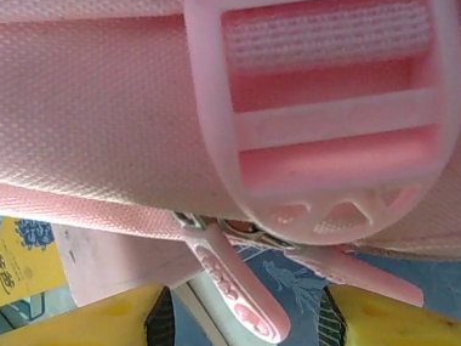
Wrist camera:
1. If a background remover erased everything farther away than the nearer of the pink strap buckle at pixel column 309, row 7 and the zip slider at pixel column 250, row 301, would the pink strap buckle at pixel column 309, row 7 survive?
Yes.
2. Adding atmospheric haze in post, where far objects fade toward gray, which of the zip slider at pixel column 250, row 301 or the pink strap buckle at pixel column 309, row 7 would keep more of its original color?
The pink strap buckle.
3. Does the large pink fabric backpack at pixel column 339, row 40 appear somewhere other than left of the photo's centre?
Yes.
